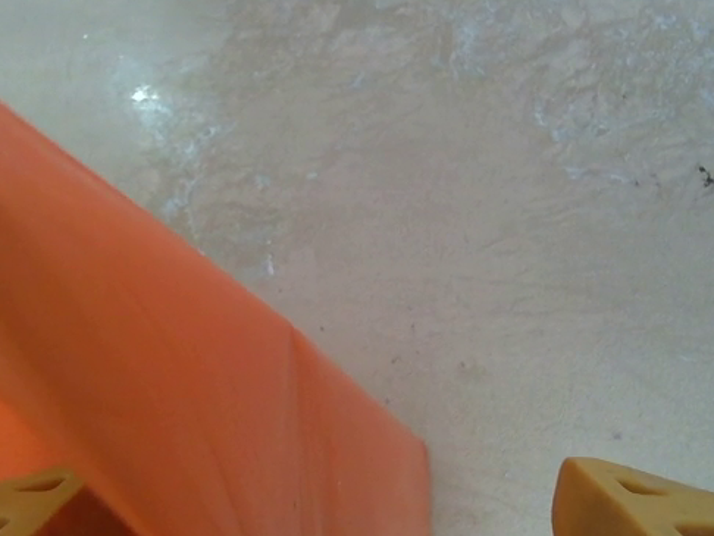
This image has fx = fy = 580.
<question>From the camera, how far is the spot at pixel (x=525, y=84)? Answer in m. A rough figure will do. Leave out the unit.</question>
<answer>0.26</answer>
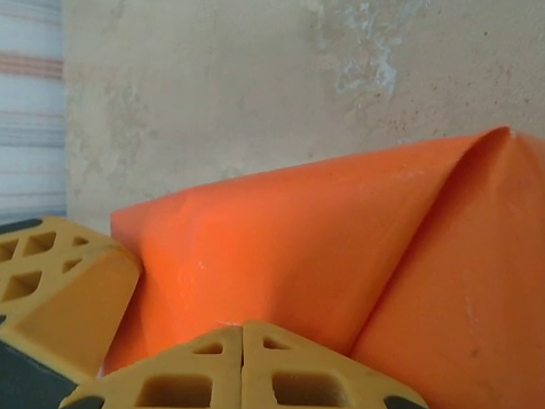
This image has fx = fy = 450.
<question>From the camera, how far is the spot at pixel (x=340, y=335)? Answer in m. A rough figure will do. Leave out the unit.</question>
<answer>0.08</answer>
